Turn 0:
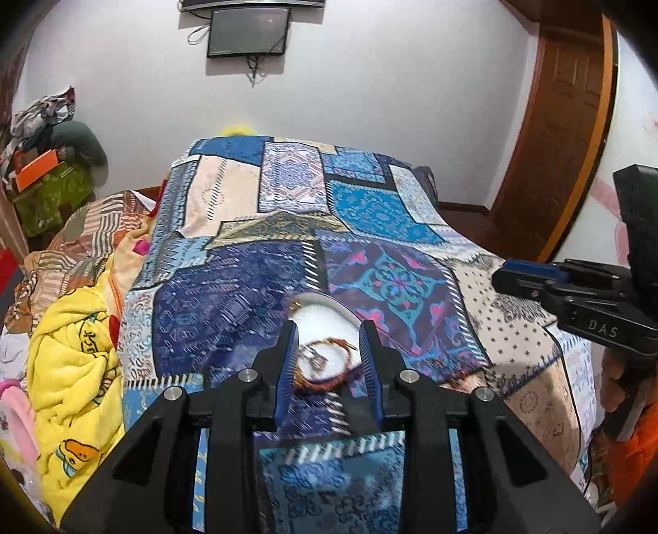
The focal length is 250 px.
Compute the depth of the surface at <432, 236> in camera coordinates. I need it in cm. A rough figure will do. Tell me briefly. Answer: It's roughly 57 cm from the lens.
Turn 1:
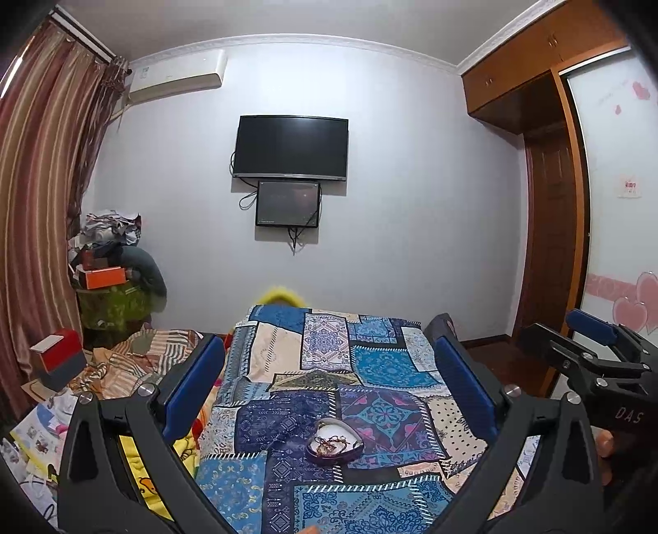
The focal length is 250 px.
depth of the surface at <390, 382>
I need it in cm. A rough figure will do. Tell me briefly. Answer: Its depth is about 69 cm.
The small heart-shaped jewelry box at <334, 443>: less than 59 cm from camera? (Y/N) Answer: Y.
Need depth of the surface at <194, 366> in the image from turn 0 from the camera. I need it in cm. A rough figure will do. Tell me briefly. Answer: 20 cm or so.
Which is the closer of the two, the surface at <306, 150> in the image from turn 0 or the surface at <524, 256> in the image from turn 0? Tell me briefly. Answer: The surface at <306, 150> in the image from turn 0 sits closer.
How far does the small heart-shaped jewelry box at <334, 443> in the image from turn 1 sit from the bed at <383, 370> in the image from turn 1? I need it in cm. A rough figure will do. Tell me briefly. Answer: I get 45 cm.
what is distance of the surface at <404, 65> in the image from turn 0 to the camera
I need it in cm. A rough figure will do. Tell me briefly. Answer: It's about 110 cm away.
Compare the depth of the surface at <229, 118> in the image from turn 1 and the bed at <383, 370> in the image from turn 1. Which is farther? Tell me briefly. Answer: It's the surface at <229, 118> in the image from turn 1.
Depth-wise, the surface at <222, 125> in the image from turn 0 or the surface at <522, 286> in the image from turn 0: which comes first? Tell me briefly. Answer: The surface at <522, 286> in the image from turn 0 is closest.
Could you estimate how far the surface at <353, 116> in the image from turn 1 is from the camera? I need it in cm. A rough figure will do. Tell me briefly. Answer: It's roughly 155 cm from the lens.
